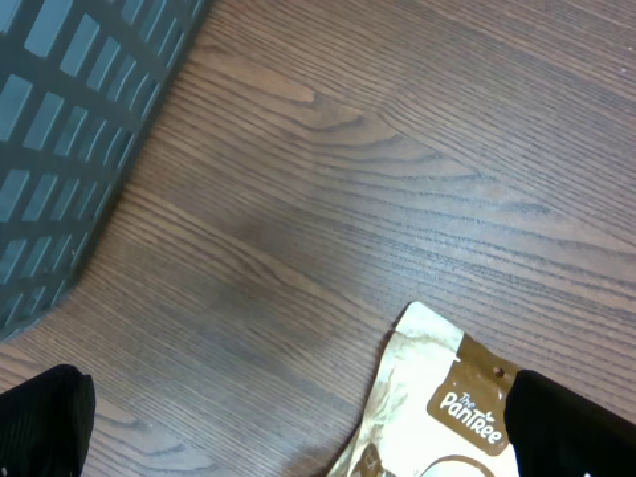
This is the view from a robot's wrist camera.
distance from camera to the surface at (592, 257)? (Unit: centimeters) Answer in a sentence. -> In this image, the depth of the surface at (592, 257) is roughly 31.6 centimeters.
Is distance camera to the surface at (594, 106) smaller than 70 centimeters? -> yes
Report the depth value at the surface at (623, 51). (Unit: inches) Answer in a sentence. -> Measured from the camera, the surface at (623, 51) is 12.3 inches away.
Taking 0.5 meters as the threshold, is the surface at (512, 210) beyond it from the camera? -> no
